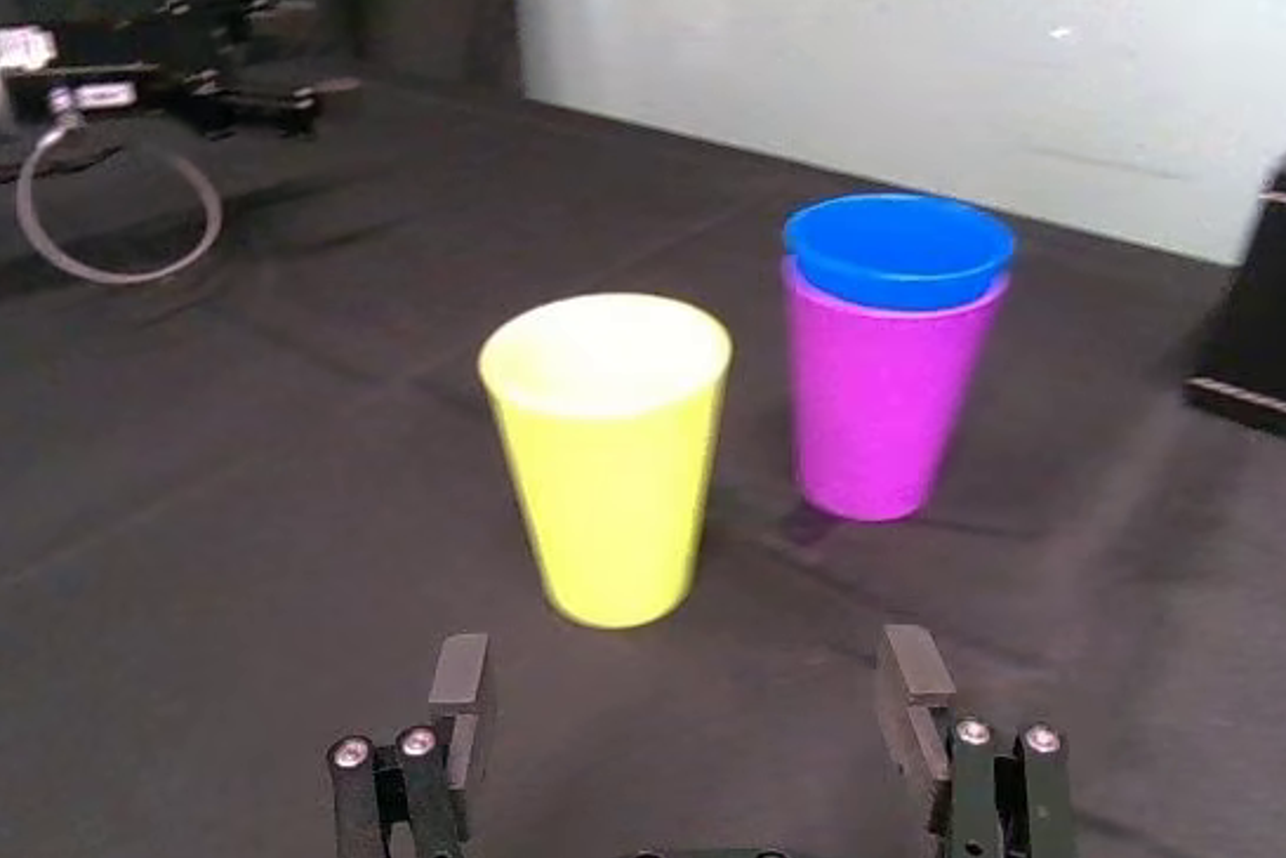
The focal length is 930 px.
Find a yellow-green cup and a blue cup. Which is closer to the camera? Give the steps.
Yellow-green cup: pixel (611, 456), depth ≈ 22.7 cm
Blue cup: pixel (900, 253), depth ≈ 29.8 cm
Compare the depths: 22.7 < 29.8
Answer: yellow-green cup
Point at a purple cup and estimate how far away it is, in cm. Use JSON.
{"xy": [882, 399], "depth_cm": 26.9}
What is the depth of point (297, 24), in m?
0.484
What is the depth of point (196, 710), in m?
0.254
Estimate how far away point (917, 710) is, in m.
0.164
